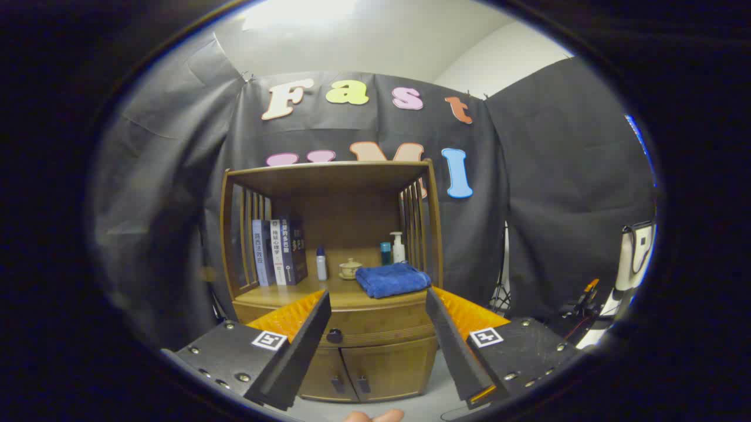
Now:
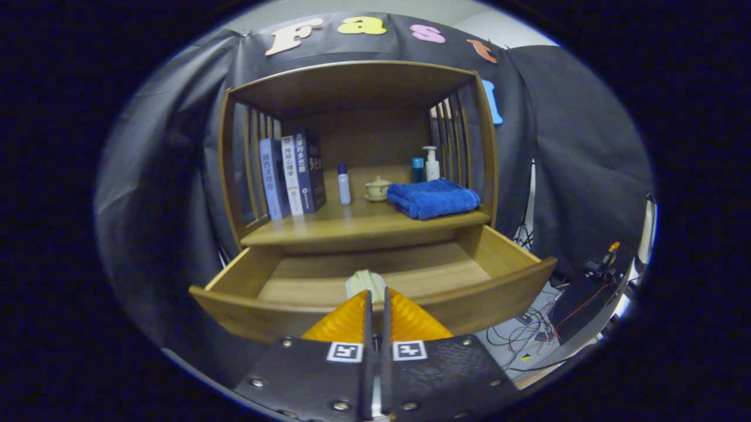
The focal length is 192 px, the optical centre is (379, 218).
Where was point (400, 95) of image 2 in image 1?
[370, 185]
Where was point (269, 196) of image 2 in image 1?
[258, 267]
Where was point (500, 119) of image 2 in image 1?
[469, 191]
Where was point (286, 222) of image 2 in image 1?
[272, 289]
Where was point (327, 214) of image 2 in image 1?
[307, 285]
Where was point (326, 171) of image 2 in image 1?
[308, 250]
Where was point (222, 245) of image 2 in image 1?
[215, 296]
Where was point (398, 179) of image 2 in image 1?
[370, 260]
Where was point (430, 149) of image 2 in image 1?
[397, 234]
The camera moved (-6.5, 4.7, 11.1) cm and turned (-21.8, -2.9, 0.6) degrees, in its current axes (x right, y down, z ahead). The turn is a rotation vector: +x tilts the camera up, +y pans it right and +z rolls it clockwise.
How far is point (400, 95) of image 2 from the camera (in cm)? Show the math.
Same point in image 1: (370, 185)
Lens distortion: too large to triangulate
Depth ≈ 45.6 cm
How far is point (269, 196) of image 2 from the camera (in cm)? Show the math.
Same point in image 1: (258, 267)
Lens distortion: too large to triangulate
Depth ≈ 45.1 cm
